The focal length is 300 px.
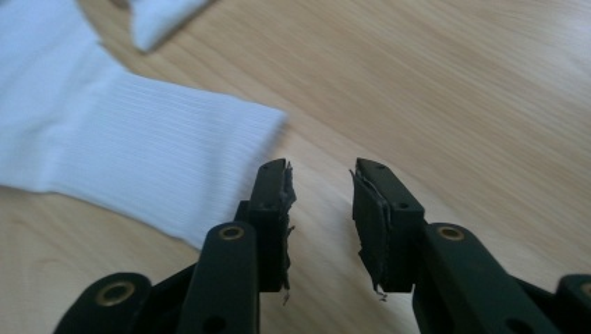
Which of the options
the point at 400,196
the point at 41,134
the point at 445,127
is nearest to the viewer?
the point at 400,196

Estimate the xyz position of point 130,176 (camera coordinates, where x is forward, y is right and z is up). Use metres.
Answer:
(0.146, -0.079, -0.004)

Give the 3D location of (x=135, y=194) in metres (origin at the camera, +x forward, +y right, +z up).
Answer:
(0.142, -0.075, -0.012)

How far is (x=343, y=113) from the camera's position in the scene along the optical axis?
0.148 meters

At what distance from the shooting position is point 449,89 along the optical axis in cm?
14.6

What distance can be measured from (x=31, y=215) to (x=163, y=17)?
0.130 m

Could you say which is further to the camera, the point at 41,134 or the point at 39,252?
the point at 41,134

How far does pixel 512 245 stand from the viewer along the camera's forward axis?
117 millimetres

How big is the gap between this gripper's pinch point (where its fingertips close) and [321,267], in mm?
34

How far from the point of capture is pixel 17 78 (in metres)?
0.183

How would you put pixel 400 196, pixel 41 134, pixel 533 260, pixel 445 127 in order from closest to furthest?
pixel 400 196 → pixel 533 260 → pixel 445 127 → pixel 41 134

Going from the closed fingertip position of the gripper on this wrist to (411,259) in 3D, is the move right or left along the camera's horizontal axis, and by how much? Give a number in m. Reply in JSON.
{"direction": "right", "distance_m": 0.021}

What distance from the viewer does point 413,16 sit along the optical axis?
0.546 feet

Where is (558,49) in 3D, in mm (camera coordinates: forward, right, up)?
(148, 130, 58)

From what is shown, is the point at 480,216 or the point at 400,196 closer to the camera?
the point at 400,196

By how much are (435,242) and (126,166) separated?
0.462 feet

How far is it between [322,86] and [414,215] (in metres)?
0.098

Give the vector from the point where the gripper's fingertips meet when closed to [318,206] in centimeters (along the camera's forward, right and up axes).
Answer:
(2.0, 0.2, -0.9)

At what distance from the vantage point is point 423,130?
0.140 m

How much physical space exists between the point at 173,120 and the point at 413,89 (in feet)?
0.394

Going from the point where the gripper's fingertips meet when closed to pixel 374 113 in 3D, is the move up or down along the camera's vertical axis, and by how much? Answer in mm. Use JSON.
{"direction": "up", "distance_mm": 35}

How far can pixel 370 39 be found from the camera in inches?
6.43

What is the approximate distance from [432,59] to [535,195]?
7.9cm

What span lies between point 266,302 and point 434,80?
129 millimetres

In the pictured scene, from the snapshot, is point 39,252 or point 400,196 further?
point 39,252

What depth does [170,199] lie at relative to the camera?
0.137 meters

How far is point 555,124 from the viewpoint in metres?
0.133
